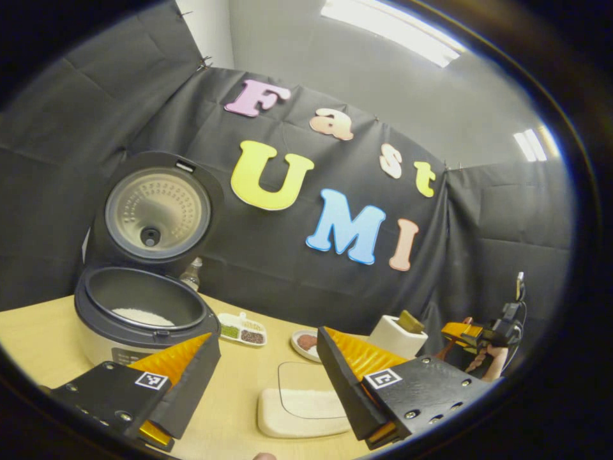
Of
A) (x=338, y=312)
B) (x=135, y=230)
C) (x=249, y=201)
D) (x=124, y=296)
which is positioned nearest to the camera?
(x=124, y=296)

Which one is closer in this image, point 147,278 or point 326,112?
point 147,278

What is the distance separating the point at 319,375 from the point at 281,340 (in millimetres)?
205

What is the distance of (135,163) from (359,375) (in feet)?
1.347

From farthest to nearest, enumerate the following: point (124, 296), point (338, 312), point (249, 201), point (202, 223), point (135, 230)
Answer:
point (338, 312)
point (249, 201)
point (202, 223)
point (135, 230)
point (124, 296)

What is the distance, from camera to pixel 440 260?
1.219m

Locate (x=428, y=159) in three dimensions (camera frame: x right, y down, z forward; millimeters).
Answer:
(1002, -620, 1313)

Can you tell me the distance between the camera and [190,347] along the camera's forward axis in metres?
0.096

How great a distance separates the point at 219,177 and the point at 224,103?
0.541 m

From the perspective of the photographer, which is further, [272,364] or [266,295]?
[266,295]

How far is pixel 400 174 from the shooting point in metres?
1.163

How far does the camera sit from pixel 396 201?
112.1 cm

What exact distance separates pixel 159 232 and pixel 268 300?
63.2cm

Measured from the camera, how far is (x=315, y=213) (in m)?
0.949

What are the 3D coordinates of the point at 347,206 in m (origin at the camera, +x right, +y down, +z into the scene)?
(0.209, -0.131, 1.003)

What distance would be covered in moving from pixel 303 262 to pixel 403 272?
2.113 feet

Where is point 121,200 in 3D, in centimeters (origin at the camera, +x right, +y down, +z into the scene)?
(-32.7, -6.4, 24.9)

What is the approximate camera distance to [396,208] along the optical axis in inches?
43.89

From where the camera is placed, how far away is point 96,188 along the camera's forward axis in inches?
18.13

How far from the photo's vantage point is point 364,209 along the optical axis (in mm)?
1035

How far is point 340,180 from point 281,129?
432 mm

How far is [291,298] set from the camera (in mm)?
879

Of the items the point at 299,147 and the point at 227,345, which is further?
the point at 299,147
